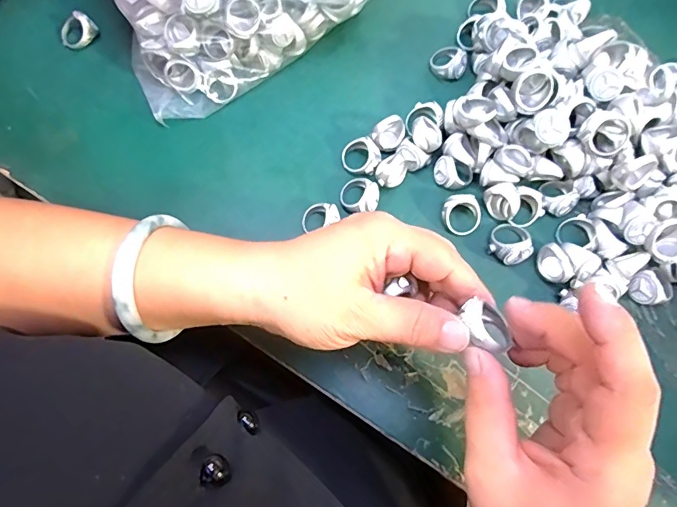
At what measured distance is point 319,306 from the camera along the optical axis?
0.674ft

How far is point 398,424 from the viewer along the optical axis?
277mm

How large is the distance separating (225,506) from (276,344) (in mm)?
132

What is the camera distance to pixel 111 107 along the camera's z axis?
13.05 inches

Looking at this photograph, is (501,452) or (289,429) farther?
(289,429)

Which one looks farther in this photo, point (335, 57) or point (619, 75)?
point (335, 57)

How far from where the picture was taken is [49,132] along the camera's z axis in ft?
1.052

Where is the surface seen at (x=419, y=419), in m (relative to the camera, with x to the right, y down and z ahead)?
(0.049, 0.100, 0.277)

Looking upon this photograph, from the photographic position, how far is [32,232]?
23.2 cm

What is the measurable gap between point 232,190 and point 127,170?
0.237ft

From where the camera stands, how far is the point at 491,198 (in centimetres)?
31.4

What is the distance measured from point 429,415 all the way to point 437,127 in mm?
191

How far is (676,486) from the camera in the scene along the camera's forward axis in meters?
0.270

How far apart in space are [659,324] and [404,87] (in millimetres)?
239

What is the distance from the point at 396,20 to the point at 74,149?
260 mm

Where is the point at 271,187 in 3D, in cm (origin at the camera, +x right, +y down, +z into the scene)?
(-4.6, -4.6, 32.1)

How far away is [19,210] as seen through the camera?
237mm

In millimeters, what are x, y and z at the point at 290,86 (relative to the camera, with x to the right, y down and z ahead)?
(-36, -125, 343)

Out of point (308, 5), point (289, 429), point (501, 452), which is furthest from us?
point (308, 5)

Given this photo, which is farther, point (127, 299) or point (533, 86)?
point (533, 86)

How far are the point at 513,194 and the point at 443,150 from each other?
0.182ft

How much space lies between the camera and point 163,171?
31.8 centimetres

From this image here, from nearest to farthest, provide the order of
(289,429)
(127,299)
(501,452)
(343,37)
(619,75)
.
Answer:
1. (501,452)
2. (127,299)
3. (289,429)
4. (619,75)
5. (343,37)
